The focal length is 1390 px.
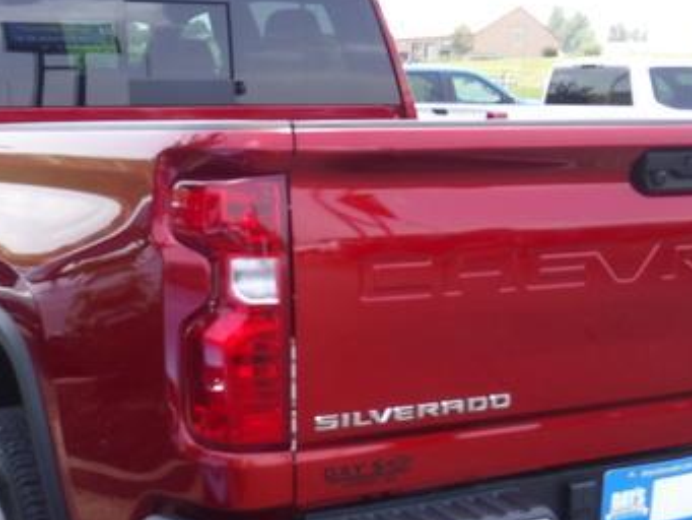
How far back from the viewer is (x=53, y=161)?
2.91 meters

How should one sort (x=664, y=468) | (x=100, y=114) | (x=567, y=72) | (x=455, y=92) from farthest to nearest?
(x=455, y=92) → (x=567, y=72) → (x=100, y=114) → (x=664, y=468)

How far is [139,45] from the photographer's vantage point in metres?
4.62

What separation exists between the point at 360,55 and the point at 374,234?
266 cm

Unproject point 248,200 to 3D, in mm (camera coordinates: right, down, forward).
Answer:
(-168, -103, 2403)

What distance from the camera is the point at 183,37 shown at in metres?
4.68

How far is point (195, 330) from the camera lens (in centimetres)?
245

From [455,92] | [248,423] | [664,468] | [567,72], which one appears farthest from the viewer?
[455,92]

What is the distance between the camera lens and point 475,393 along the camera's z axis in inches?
103

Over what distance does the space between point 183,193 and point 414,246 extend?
0.43 meters

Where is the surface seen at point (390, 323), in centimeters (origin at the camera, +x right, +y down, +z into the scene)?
(8, 12, 251)

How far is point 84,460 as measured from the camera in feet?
9.09

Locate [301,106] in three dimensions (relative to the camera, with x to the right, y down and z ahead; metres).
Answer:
(-0.16, -0.54, 4.90)

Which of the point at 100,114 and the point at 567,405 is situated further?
the point at 100,114

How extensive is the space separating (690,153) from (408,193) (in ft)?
2.19

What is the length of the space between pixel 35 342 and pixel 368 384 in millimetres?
809

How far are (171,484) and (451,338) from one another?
58 centimetres

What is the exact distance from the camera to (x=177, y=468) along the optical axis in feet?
8.22

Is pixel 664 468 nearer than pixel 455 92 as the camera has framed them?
Yes

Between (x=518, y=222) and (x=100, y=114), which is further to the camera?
(x=100, y=114)

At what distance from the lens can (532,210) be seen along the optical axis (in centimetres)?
264

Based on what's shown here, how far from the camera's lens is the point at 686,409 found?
9.55ft

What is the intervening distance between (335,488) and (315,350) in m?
0.26
